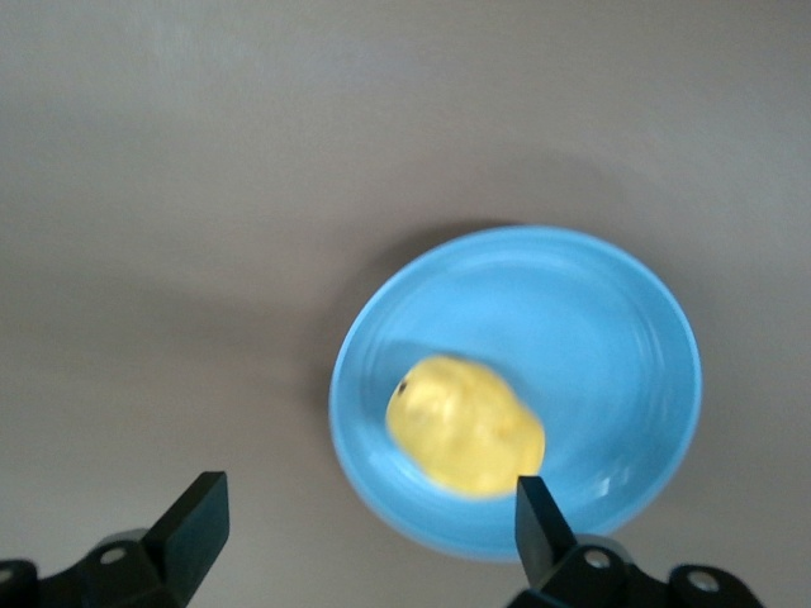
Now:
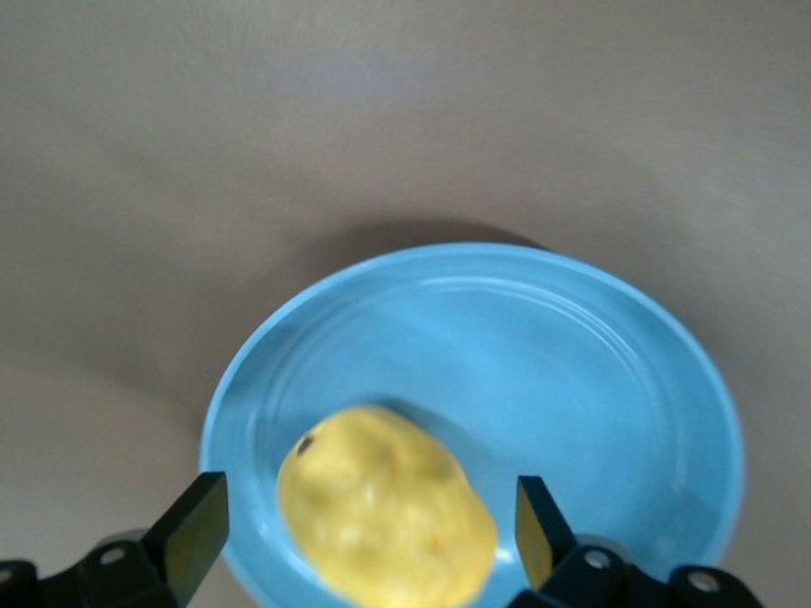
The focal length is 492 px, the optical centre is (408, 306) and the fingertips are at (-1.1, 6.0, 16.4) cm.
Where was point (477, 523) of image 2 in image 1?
[528, 418]
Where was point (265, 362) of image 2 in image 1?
[362, 341]
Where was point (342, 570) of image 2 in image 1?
[444, 462]
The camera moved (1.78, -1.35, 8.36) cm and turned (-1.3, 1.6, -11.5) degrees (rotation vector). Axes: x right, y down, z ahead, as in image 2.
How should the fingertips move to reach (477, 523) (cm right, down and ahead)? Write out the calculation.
In image 1: (528, 418)
Lens distortion: small
Corrected for the turn = (528, 418) rotated by (1.3, -1.6, 11.5) degrees = (490, 426)
Disparity in y = 426 - 523 = -97 px
Pixels from centre = 426 - 306 = 120 px
Depth = (focal length * move down - pixels from centre * move ahead) / disparity = (492 * (-1.35) - 120 * 8.36) / (-97) = (-664.2 - 1003.2) / (-97) = -1667.4 / (-97) = 17.2 cm
Right of the camera = (x - centre x) * depth / focal length = (477 - 408) * 17.2 / 492 = 2.4 cm
Down from the camera = (y - centre y) * depth / focal length = (523 - 306) * 17.2 / 492 = 7.6 cm
Offset = (right, down, depth) - fingertips = (2.4, 7.6, 17.2) - (-1.1, 6.0, 16.4) = (3.5, 1.6, 0.8) cm
Is that point where the fingertips would close? maybe
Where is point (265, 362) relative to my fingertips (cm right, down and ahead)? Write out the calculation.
In image 1: (362, 341)
Lens distortion: small
Corrected for the turn = (362, 341) rotated by (1.3, -1.6, 11.5) degrees = (343, 319)
Disparity in x = 343 - 265 = 78 px
Pixels from centre = 343 - 408 = -65 px
Depth = (focal length * move right - pixels from centre * move ahead) / disparity = (492 * 1.78 - (-65) * 8.36) / 78 = (875.76 - (-543.4)) / 78 = 1419.16 / 78 = 18.2 cm
Right of the camera = (x - centre x) * depth / focal length = (265 - 408) * 18.2 / 492 = -5.3 cm
Down from the camera = (y - centre y) * depth / focal length = (362 - 306) * 18.2 / 492 = 2.1 cm
Offset = (right, down, depth) - fingertips = (-5.3, 2.1, 18.2) - (-1.1, 6.0, 16.4) = (-4.2, -3.9, 1.8) cm
Is that point where the fingertips would close? no
